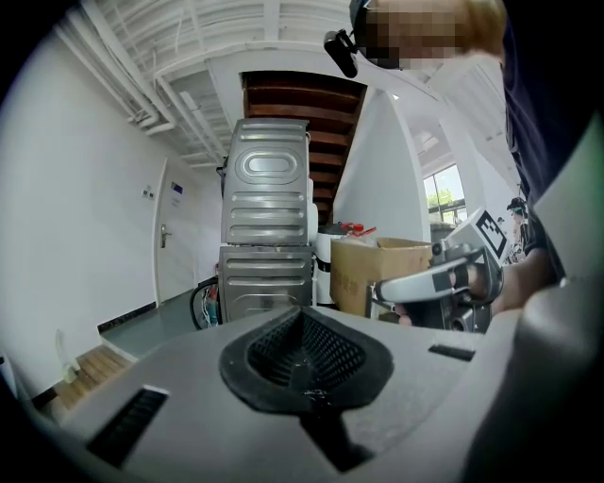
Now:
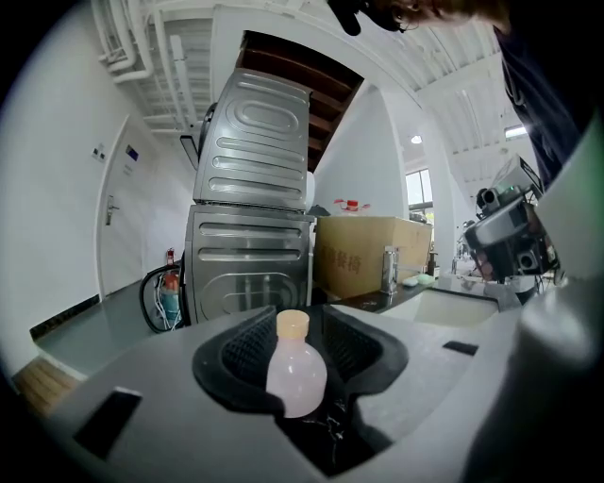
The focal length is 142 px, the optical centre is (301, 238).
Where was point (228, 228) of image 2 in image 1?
[248, 262]
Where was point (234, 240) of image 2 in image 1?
[252, 270]
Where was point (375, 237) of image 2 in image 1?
[368, 267]
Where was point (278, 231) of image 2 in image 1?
[286, 262]
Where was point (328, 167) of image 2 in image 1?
[350, 181]
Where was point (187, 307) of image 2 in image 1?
[221, 317]
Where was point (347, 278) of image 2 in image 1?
[349, 301]
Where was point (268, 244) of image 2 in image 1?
[278, 273]
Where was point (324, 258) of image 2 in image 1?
[334, 279]
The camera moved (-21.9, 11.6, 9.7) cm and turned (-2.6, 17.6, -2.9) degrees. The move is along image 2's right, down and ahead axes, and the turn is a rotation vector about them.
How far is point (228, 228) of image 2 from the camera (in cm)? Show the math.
In image 1: (248, 262)
Lens distortion: small
Without the rotation = (248, 262) rotated by (2.6, -17.6, 2.9) degrees = (189, 255)
Shift in x = 189 − 228 = -39 px
Pixels from centre = 189 − 301 = -112 px
Depth = (focal length × move right − pixels from centre × move ahead) / shift = (142 × (-21.9) − (-112) × 9.7) / (-39) = (-3109.8 − (-1086.4)) / (-39) = -2023.4 / (-39) = 51.9 cm
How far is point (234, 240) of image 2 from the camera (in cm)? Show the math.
In image 1: (252, 270)
Lens distortion: small
Without the rotation = (252, 270) rotated by (2.6, -17.6, 2.9) degrees = (194, 264)
Shift in x = 194 − 234 = -40 px
Pixels from centre = 194 − 301 = -107 px
Depth = (focal length × move right − pixels from centre × move ahead) / shift = (142 × (-21.9) − (-107) × 9.7) / (-40) = (-3109.8 − (-1037.9)) / (-40) = -2071.9 / (-40) = 51.8 cm
